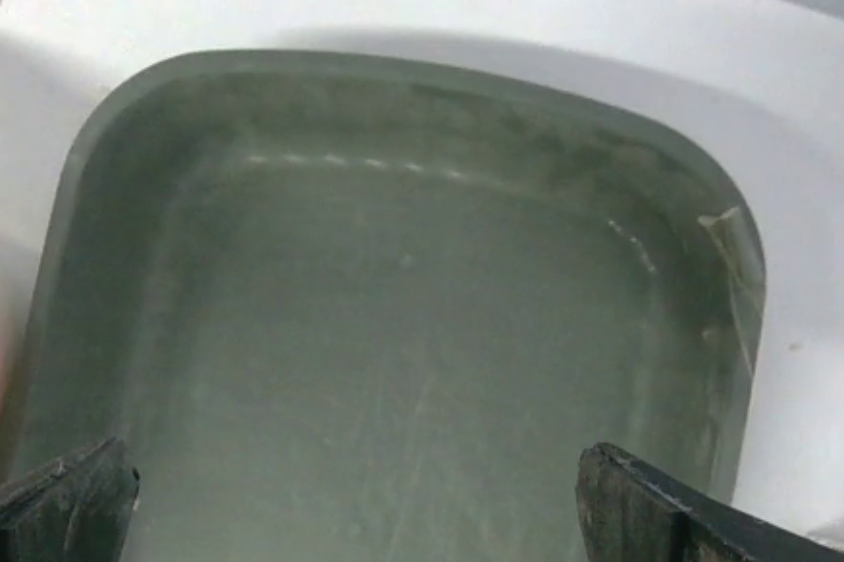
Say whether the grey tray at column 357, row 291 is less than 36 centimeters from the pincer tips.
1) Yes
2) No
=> 1
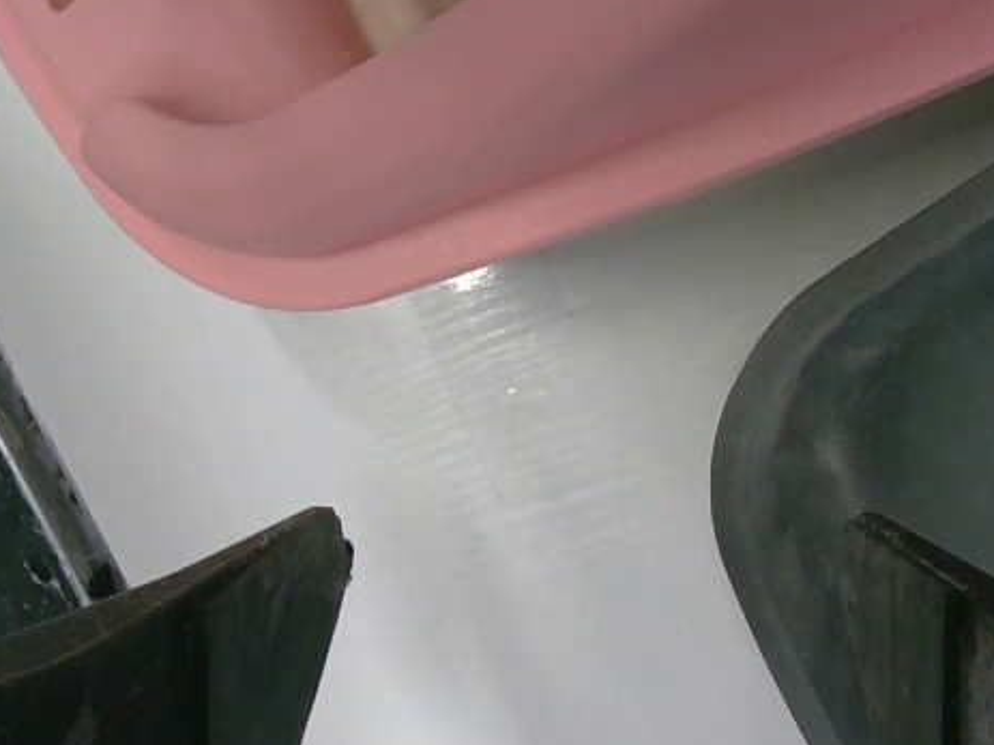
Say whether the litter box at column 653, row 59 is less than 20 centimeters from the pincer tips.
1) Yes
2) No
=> 1
